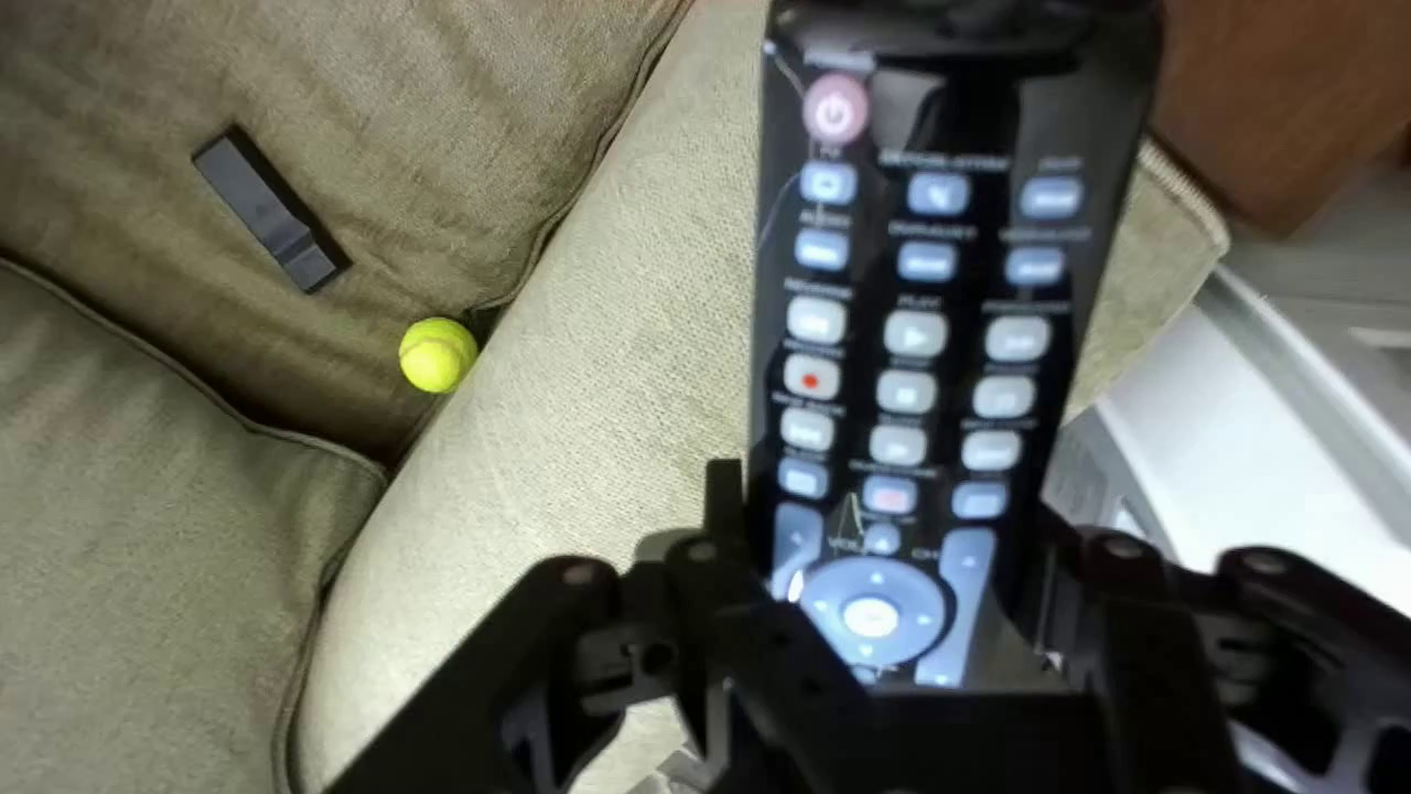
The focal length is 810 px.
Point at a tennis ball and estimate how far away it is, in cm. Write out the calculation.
Position in the image: (437, 355)
Edges: (413, 385), (457, 322)
Size in the image = sqrt((457 - 413)^2 + (385 - 322)^2) = 77 px
Real size ≈ 6.6 cm
Distance from the camera = focal length * real size / size in the image = 810 * 6.6 / 77 = 69.4 cm
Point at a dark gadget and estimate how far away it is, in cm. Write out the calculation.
Position in the image: (248, 192)
Edges: (248, 228), (293, 191)
Size in the image = sqrt((293 - 248)^2 + (228 - 191)^2) = 58 px
Real size ≈ 4.8 cm
Distance from the camera = focal length * real size / size in the image = 810 * 4.8 / 58 = 67.0 cm
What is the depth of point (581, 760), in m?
0.114
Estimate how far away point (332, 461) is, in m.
0.678
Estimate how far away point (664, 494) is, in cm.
43.9
